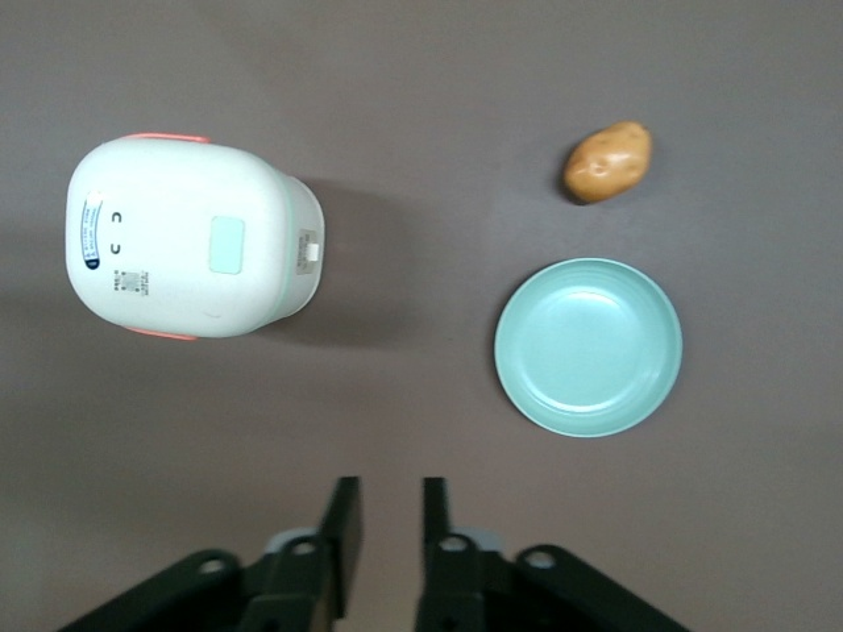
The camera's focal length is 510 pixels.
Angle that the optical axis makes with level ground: 82°
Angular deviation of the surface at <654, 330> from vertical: 69°
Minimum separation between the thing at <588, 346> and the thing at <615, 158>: 6 cm
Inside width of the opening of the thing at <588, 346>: 18 cm
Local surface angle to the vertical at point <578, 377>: 89°
